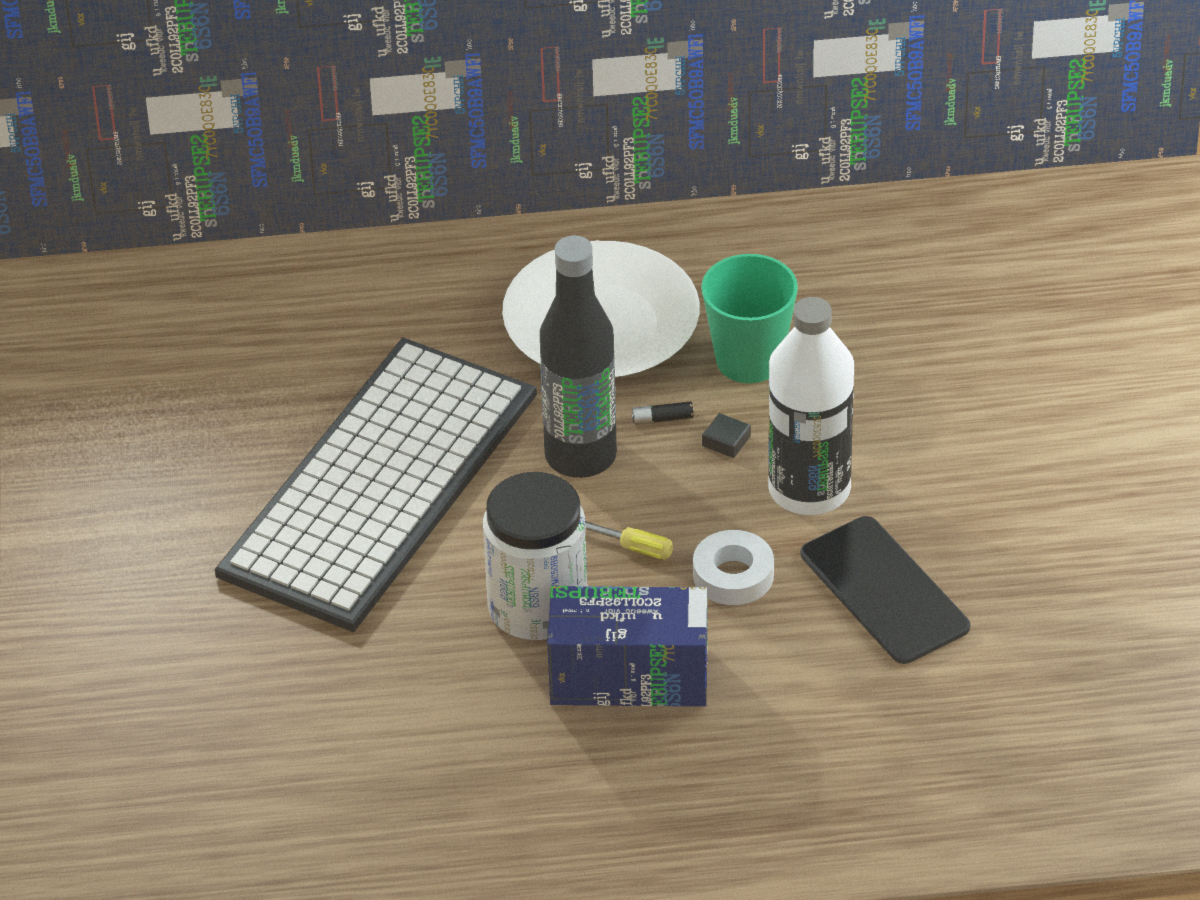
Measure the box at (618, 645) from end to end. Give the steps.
True span ≈ 12.4 cm
Edges: (547, 645), (707, 647)
Span in the image = √((707 - 547)² + (647 - 645)²) = 160 px
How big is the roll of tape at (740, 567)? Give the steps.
True span ≈ 6.4 cm
Edges: (693, 567), (773, 567)
Span in the image = 773 - 693 = 80 px
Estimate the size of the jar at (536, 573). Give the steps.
True span ≈ 13.7 cm
Edges: (531, 472), (540, 639)
Span in the image = √((540 - 531)² + (639 - 472)²) = 167 px
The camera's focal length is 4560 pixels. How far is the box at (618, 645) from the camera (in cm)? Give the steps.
Depth = focal length · true span / span in the image = 4560 · 12.4 / 160 = 353.4 cm
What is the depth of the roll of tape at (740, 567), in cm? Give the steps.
Depth = focal length · true span / span in the image = 4560 · 6.4 / 80 = 364.8 cm
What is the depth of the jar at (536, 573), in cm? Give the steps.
Depth = focal length · true span / span in the image = 4560 · 13.7 / 167 = 374.1 cm
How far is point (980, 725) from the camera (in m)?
3.563
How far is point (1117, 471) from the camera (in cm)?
375.1
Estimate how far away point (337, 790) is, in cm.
353.1
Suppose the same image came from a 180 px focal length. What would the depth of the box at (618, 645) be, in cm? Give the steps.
Depth = focal length · true span / span in the image = 180 · 12.4 / 160 = 13.9 cm
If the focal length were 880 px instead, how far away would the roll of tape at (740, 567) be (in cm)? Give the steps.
Depth = focal length · true span / span in the image = 880 · 6.4 / 80 = 70.4 cm
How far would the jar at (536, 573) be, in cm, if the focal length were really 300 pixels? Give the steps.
Depth = focal length · true span / span in the image = 300 · 13.7 / 167 = 24.6 cm
